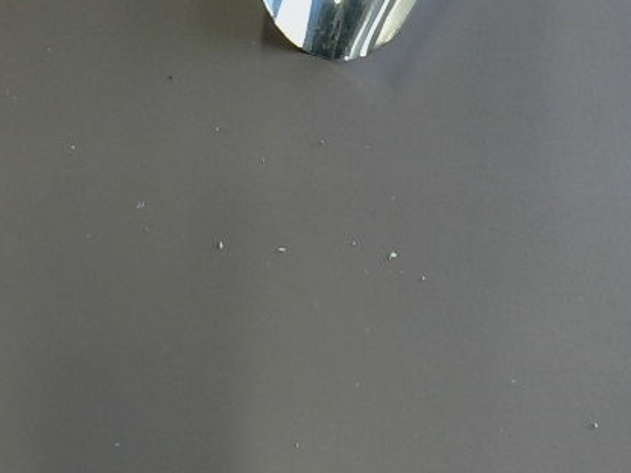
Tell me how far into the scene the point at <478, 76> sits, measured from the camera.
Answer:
About 33.9 cm.
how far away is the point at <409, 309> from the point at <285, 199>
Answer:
About 7.8 cm.
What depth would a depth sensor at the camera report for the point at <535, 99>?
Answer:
About 33.7 cm.
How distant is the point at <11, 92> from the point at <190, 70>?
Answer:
About 8.8 cm.
